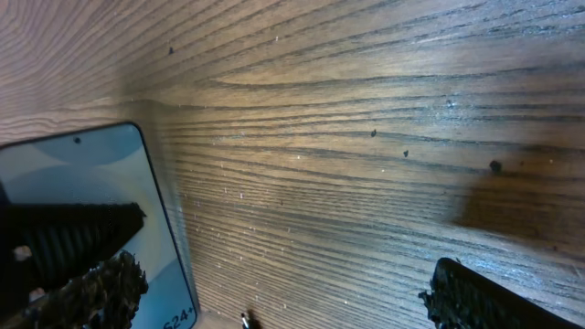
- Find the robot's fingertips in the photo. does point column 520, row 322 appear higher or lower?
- Lower.
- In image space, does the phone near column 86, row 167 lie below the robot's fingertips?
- No.
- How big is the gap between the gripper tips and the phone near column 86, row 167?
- About 130 millimetres.
